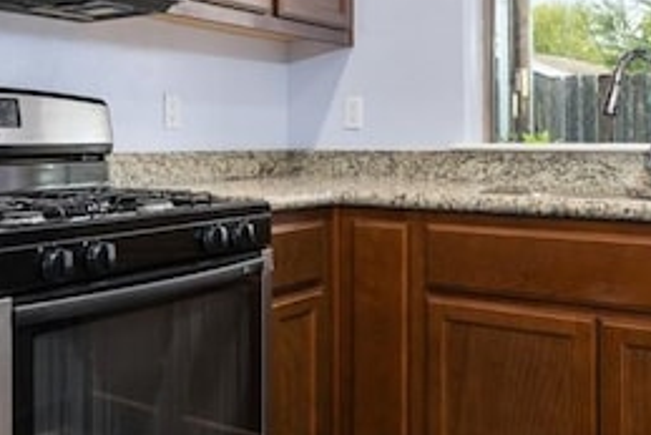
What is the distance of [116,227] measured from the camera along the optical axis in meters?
1.58

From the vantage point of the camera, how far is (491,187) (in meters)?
2.61

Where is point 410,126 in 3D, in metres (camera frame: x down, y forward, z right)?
(-0.31, 2.83, 0.29)

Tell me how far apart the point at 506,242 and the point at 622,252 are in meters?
0.27

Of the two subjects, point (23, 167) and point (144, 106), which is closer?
point (23, 167)

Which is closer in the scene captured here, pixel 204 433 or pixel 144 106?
pixel 204 433

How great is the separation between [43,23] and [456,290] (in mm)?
1279

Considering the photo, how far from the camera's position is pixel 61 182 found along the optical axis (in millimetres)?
2129

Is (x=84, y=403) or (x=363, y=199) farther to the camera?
(x=363, y=199)

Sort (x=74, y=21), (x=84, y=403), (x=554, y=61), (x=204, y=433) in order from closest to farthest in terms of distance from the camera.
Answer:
1. (x=84, y=403)
2. (x=204, y=433)
3. (x=74, y=21)
4. (x=554, y=61)

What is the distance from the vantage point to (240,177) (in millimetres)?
2838

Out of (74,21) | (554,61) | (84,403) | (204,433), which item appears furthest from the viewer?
(554,61)

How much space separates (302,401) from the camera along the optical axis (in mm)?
2268

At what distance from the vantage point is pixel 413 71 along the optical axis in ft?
9.22

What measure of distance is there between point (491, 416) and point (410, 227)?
506mm

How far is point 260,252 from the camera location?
6.43ft

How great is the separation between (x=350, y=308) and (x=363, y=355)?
132 millimetres

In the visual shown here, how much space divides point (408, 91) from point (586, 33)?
602 mm

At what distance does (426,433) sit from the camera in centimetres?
226

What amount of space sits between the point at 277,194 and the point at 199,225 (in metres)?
0.48

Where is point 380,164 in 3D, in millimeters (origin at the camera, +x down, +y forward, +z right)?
(-188, 2895, 190)

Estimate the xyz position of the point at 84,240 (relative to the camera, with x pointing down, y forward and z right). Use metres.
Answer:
(0.04, 1.51, -0.43)

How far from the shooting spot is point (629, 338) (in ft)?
6.33
